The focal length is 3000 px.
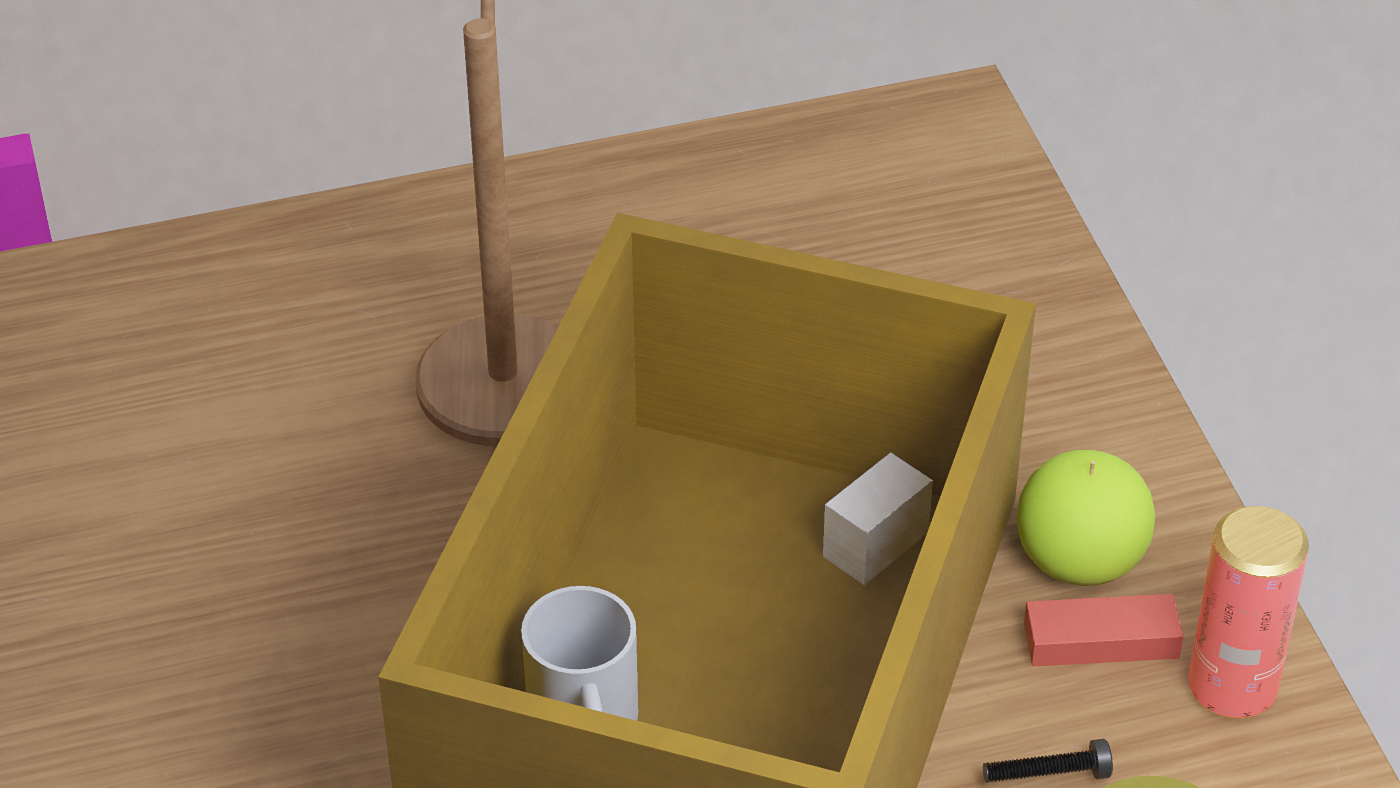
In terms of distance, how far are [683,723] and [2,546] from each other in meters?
0.445

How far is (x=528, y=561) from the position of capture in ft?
5.719

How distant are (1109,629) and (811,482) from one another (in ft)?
0.724

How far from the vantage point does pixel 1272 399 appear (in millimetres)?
3037

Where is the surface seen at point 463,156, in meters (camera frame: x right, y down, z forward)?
(-0.261, -0.262, 3.303)

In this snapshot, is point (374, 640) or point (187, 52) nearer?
point (374, 640)

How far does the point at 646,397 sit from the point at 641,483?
56 millimetres

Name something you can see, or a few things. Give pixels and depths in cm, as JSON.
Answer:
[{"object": "can", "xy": [1247, 611], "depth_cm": 168.5}, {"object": "mug", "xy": [582, 643], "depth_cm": 175.9}]

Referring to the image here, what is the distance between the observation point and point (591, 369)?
178.4 cm

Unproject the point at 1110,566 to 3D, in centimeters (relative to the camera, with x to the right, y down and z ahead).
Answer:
(24.5, 10.3, 178.9)

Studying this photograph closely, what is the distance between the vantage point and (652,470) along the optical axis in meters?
1.894

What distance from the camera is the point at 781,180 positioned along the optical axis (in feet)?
6.868

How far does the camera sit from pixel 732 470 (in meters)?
1.894

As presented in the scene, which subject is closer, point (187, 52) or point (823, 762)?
point (823, 762)

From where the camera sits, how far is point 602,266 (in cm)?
178.2

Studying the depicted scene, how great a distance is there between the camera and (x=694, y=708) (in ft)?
5.773

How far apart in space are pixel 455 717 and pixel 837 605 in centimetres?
32.9
